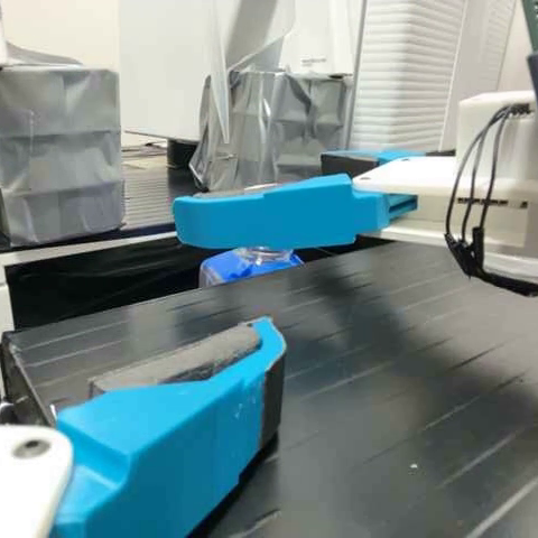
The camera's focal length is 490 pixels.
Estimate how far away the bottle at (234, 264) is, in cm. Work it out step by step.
Actual size ≈ 7.0 cm
Opposite edges: (200, 273), (294, 251)
Apparent size = sqrt((294 - 200)^2 + (273 - 251)^2) = 97 px
Depth = focal length * actual size / apparent size = 490 * 7.0 / 97 = 35.4 cm
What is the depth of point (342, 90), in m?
0.425
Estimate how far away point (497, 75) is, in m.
0.637
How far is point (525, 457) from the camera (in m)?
0.157
